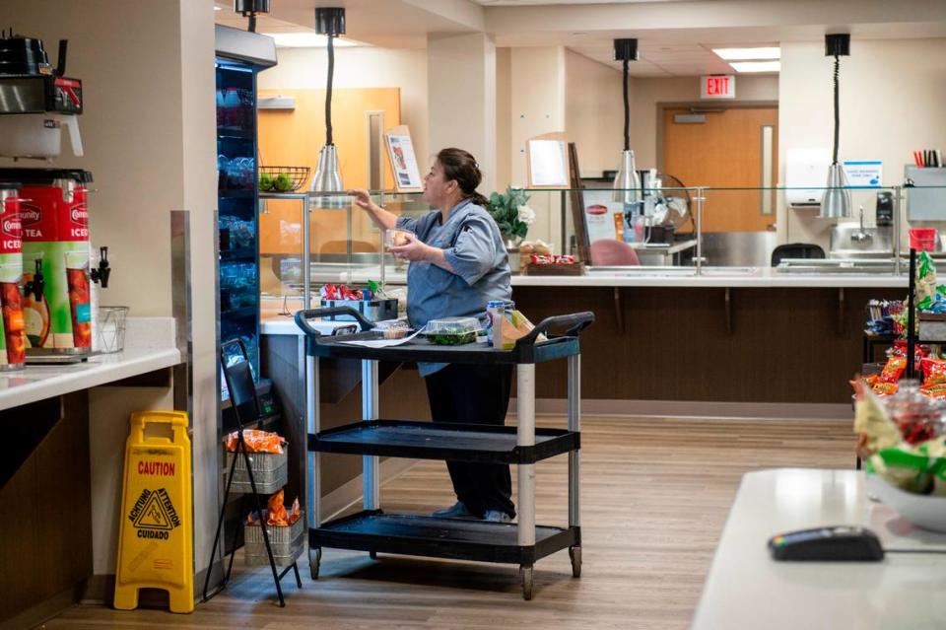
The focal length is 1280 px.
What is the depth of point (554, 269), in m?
7.691
